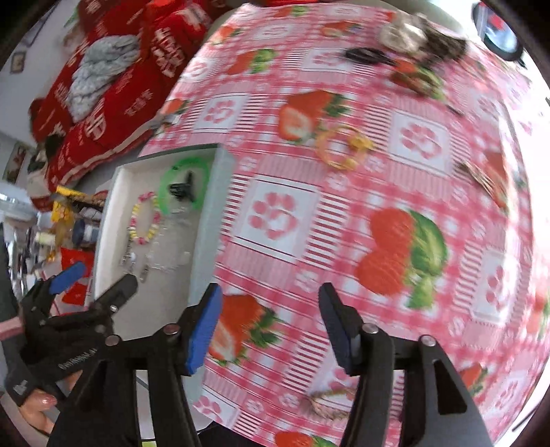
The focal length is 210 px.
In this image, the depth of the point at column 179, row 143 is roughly 268 mm.
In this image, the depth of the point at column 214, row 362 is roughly 195 mm.
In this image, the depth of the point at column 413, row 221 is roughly 156 mm.
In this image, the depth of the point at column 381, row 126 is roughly 178 mm.
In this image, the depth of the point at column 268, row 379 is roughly 173 mm.
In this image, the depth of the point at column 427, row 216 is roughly 152 mm.
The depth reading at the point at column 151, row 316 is 223 mm.
